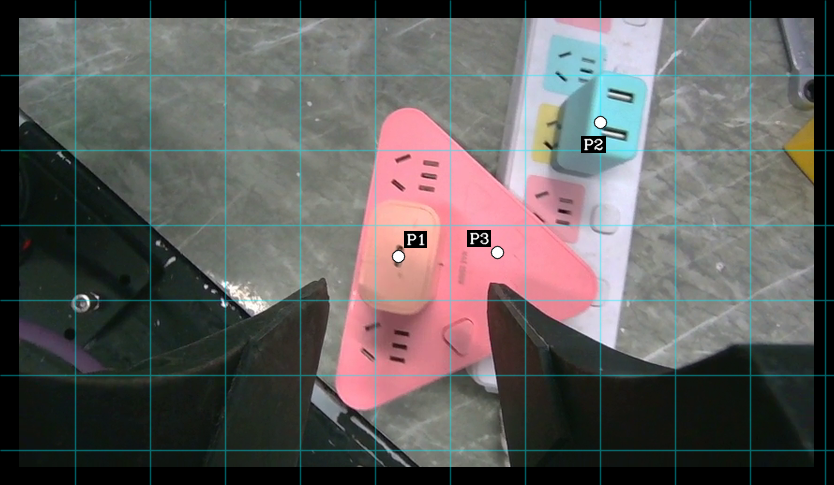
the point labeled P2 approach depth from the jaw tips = 0.077 meters
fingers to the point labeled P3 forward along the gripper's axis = 0.037 meters
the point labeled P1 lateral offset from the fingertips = left by 0.004 meters
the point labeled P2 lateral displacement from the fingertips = right by 0.085 meters
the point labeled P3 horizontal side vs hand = right
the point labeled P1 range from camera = 0.153 meters
